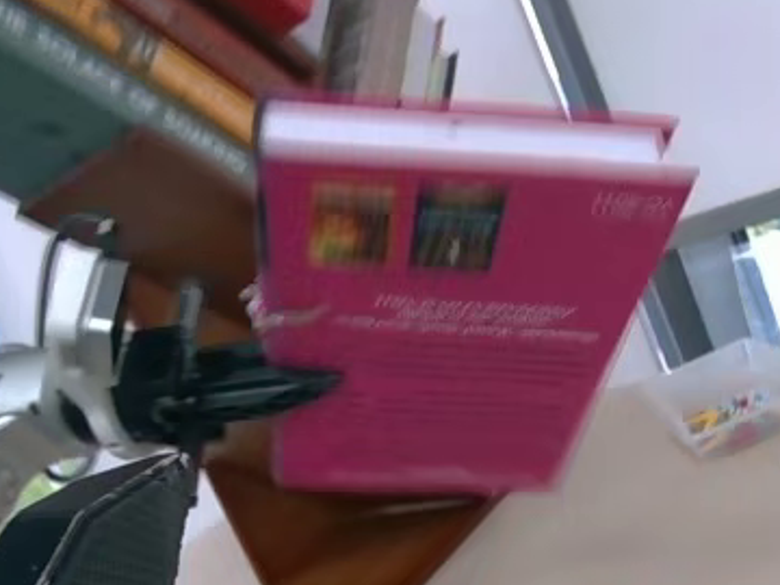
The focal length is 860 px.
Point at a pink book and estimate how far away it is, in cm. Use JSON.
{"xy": [458, 258], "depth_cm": 36.1}
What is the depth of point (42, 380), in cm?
42.1
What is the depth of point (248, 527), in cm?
69.2
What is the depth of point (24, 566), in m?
0.070
